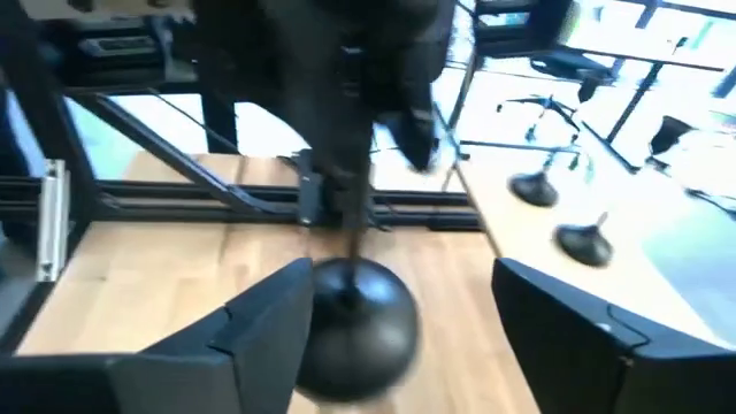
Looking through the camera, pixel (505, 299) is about 4 inches away.
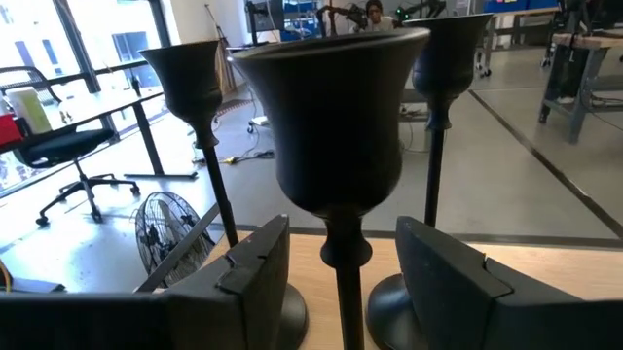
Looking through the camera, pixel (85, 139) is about 94 inches away.
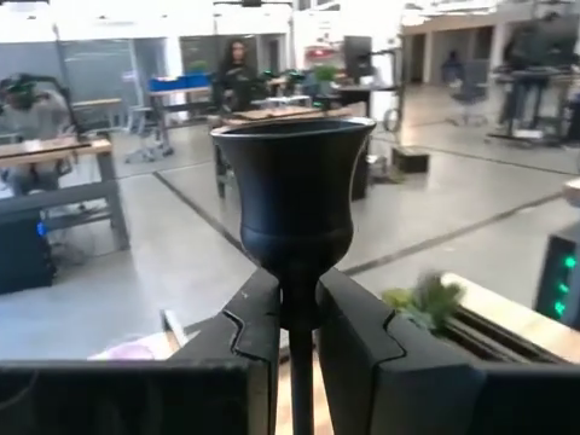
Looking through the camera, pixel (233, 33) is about 180 inches away.
